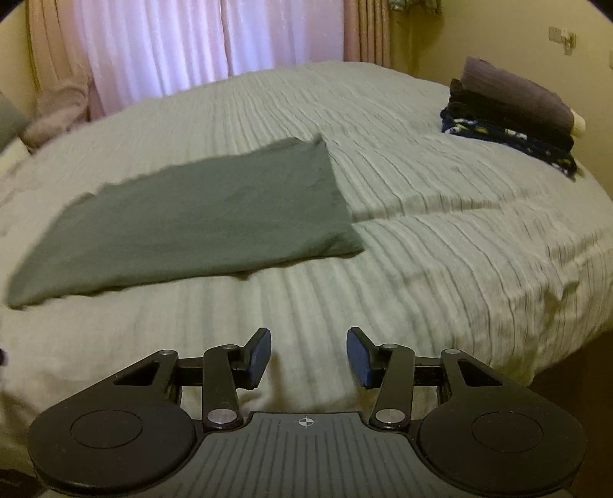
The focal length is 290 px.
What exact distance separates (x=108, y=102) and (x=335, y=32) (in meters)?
1.590

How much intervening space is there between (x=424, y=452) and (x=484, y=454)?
1.4 cm

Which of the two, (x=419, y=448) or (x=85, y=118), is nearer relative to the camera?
(x=419, y=448)

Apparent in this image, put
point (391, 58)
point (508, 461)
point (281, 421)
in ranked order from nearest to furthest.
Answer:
point (508, 461) < point (281, 421) < point (391, 58)

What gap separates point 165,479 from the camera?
36 millimetres

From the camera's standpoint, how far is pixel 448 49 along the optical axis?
4.191ft

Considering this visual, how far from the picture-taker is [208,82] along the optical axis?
1.521 m

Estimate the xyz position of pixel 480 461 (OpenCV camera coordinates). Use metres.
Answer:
(0.035, 0.040, 0.039)

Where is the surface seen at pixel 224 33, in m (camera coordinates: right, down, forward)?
(-0.536, -1.457, 1.316)

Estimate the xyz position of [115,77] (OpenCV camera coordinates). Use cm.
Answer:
(-127.0, -121.8, 124.2)

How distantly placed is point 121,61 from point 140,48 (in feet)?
0.513

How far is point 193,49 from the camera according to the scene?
133.3 cm

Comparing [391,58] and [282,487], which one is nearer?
[282,487]

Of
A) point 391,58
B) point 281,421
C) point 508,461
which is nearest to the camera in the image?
point 508,461

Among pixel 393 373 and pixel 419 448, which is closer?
pixel 419 448

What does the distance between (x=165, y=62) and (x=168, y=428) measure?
2.057 m

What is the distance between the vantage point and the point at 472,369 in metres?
0.076

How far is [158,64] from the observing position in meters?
1.318

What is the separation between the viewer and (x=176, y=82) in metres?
1.455

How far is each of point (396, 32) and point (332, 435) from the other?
2.260 m

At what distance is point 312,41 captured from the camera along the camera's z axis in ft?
4.771

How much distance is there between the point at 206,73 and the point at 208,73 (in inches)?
0.74

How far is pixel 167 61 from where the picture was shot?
52.44 inches
